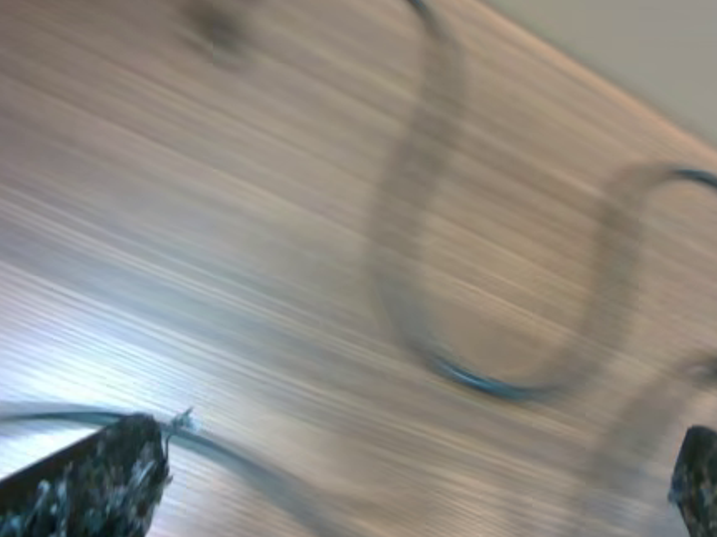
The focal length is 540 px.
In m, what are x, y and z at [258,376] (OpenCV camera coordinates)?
(-0.040, 0.044, 0.227)

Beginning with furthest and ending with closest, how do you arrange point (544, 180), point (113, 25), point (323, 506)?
point (544, 180), point (113, 25), point (323, 506)

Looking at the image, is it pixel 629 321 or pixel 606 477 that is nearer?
pixel 606 477

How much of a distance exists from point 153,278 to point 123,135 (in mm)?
70

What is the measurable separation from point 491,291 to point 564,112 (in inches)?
5.56

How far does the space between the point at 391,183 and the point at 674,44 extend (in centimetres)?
20.4

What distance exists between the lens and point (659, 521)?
0.242 meters

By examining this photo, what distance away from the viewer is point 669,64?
0.319 meters

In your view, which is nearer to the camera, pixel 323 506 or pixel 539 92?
pixel 323 506

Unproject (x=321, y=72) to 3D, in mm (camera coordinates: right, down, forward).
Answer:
(-19, -106, 292)

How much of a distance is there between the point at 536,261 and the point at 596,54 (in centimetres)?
16.2

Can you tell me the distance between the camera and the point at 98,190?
0.241m

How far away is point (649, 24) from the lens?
305 millimetres

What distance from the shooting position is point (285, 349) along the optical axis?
233mm

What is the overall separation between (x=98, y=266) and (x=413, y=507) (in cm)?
16.0

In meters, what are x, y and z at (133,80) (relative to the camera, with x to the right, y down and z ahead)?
(-0.104, -0.088, 0.264)

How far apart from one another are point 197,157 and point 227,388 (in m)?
0.107

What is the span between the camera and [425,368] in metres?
0.244

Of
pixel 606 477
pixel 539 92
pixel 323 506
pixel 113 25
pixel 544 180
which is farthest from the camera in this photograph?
pixel 539 92

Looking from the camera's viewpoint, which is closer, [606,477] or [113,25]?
[606,477]

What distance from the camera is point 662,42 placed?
0.309 m

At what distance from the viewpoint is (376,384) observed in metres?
0.236

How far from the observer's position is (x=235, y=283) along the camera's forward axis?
239 millimetres
